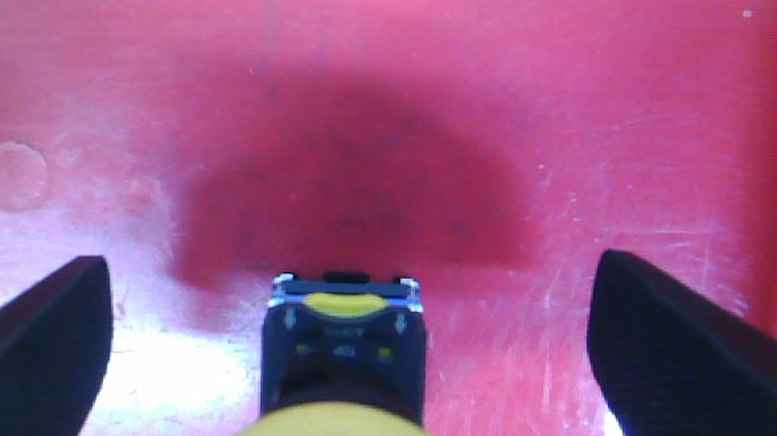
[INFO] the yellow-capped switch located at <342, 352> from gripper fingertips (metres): 0.01
